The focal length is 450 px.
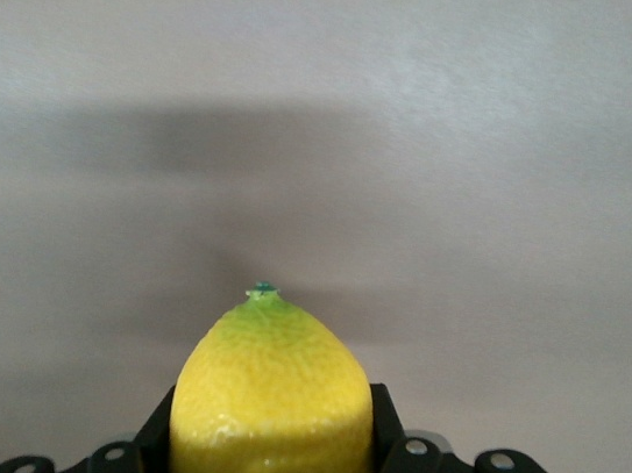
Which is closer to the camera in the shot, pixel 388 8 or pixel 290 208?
pixel 388 8

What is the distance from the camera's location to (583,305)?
0.750ft

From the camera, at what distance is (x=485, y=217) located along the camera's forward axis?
0.218 metres

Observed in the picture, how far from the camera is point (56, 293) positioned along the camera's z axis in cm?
23.7

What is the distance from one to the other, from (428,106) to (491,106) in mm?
28

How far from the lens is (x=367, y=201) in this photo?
0.715 ft

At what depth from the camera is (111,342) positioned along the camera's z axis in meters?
0.244

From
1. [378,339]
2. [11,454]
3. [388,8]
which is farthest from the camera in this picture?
[11,454]

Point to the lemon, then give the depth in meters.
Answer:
(271, 403), 0.105 meters

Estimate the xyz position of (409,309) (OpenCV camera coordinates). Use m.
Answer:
(0.048, 0.038, 0.232)

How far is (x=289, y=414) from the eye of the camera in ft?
0.343

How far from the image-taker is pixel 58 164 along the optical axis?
0.218m

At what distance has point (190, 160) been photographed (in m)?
0.215

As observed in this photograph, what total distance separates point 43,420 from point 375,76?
0.266m

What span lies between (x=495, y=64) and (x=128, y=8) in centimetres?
16.5

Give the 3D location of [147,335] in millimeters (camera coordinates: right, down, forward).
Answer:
(-92, 54, 242)

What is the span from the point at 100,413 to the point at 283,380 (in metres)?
0.199

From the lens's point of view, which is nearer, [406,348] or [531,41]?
[531,41]
